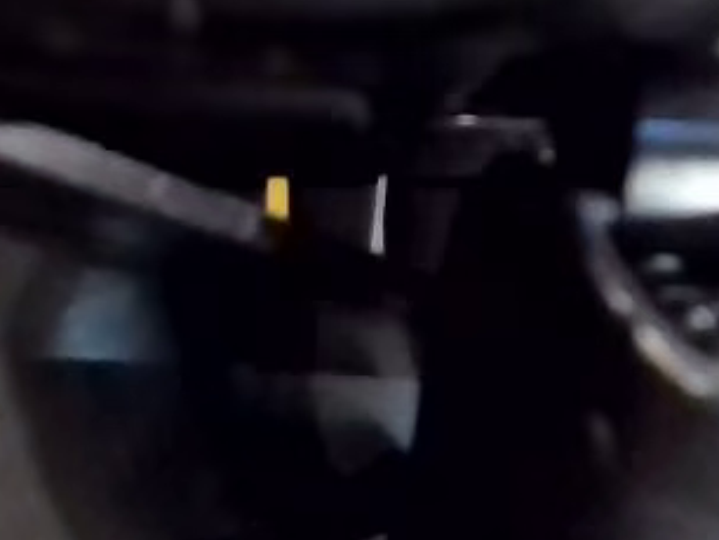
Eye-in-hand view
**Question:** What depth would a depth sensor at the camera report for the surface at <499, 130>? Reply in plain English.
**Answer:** The distance from the camera to the surface at <499, 130> is 6.8cm.

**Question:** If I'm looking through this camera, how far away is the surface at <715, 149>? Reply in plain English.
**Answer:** The depth of the surface at <715, 149> is 5.1cm.

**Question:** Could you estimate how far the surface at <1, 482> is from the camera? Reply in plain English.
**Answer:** The camera sees the surface at <1, 482> at a depth of 6.1cm.

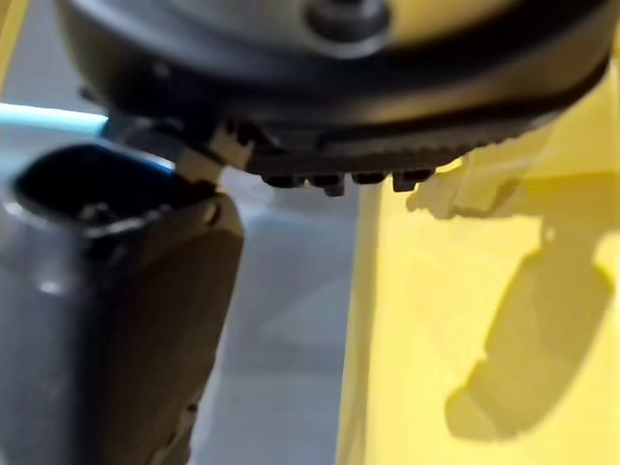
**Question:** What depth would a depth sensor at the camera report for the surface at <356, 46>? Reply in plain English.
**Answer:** The distance from the camera to the surface at <356, 46> is 4.7cm.

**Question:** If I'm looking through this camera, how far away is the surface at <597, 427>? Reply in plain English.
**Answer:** The depth of the surface at <597, 427> is 9.6cm.

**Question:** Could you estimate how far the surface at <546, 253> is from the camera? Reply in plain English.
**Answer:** The camera sees the surface at <546, 253> at a depth of 12.4cm.

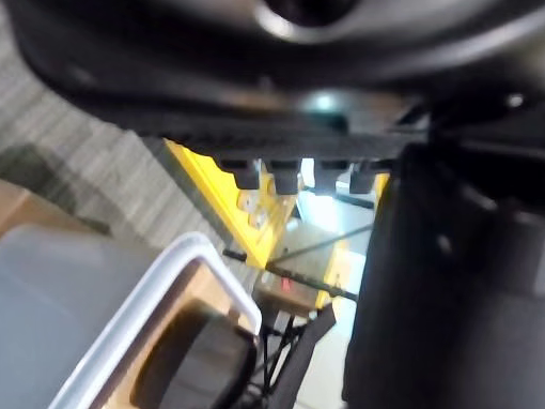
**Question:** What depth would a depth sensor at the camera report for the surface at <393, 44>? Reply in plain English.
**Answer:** The distance from the camera to the surface at <393, 44> is 4.4cm.

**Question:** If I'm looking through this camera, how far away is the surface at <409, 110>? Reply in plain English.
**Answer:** The depth of the surface at <409, 110> is 5.1cm.

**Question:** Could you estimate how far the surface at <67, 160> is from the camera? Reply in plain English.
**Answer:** The camera sees the surface at <67, 160> at a depth of 86.2cm.

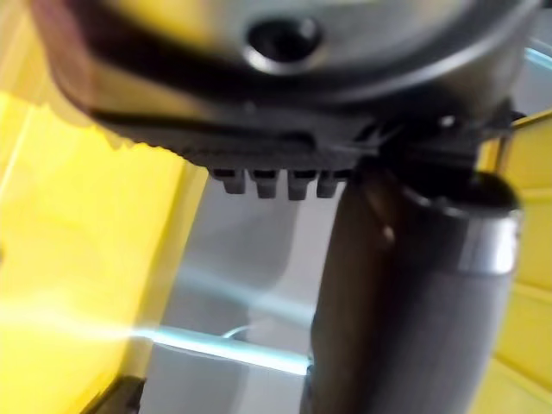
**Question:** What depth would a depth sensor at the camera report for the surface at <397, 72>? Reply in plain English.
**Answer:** The distance from the camera to the surface at <397, 72> is 4.3cm.

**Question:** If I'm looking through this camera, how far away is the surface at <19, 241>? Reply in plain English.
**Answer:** The depth of the surface at <19, 241> is 12.9cm.

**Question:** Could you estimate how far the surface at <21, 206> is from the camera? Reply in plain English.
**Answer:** The camera sees the surface at <21, 206> at a depth of 12.5cm.

